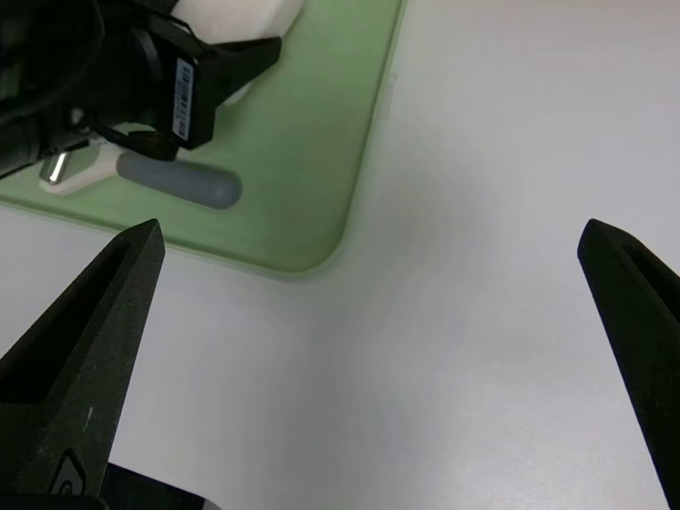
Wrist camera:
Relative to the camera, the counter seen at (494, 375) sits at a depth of 311 millimetres.
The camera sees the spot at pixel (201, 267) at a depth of 349 millimetres.
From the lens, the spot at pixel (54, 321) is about 86 millimetres away.
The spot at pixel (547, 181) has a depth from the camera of 321 millimetres.
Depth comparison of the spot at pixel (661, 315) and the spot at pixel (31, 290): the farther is the spot at pixel (31, 290).
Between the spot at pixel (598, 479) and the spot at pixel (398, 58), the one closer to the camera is the spot at pixel (598, 479).
